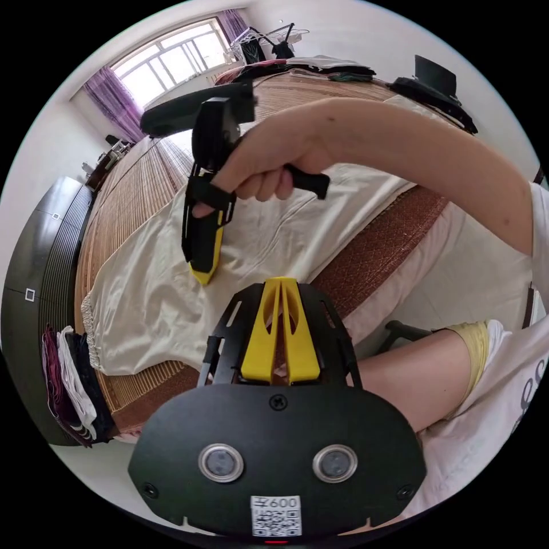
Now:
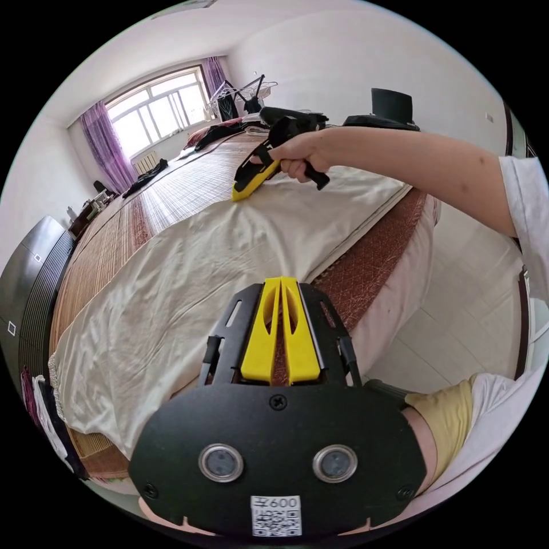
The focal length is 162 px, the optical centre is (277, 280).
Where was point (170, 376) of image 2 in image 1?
[297, 259]
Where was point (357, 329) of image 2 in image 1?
[428, 237]
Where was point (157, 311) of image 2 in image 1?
[268, 208]
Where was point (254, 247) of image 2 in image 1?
[354, 167]
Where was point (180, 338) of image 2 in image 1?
[305, 227]
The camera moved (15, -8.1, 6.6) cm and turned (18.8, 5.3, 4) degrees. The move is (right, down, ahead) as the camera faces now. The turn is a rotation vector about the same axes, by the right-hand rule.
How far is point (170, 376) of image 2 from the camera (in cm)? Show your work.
Same point in image 1: (297, 259)
Lens distortion: too large to triangulate
Depth ≈ 16.2 cm
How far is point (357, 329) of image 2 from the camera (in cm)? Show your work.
Same point in image 1: (428, 237)
Lens distortion: too large to triangulate
Depth ≈ 18.5 cm
